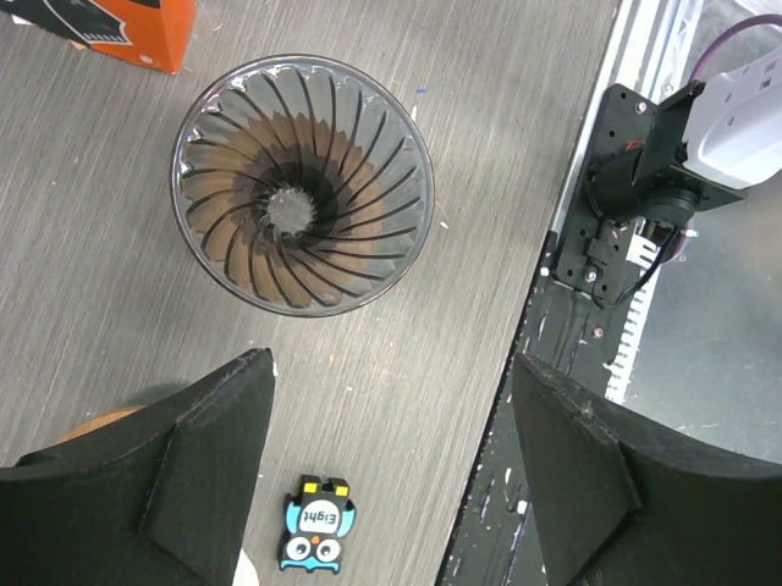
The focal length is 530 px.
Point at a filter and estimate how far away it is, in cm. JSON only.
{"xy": [301, 182], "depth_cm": 28.8}
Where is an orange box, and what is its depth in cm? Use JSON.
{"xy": [131, 29], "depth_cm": 33.0}
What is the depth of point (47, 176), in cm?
36.4
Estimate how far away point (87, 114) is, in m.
0.371
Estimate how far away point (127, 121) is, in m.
0.380
